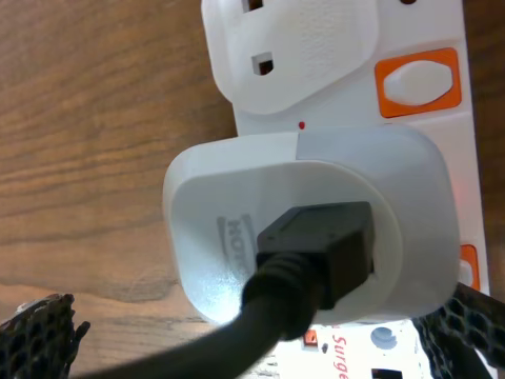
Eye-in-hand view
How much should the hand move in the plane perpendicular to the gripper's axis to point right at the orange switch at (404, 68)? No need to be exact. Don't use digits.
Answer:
Five centimetres to the right / six centimetres up.
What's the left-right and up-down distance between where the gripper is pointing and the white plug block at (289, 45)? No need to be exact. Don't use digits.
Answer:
Two centimetres to the right / seven centimetres up.
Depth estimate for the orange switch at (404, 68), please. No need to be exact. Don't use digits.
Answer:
Nine centimetres.
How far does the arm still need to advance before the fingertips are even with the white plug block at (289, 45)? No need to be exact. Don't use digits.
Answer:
Three centimetres.
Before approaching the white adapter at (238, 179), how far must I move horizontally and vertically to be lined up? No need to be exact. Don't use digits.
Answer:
Zero centimetres to the right / four centimetres up.
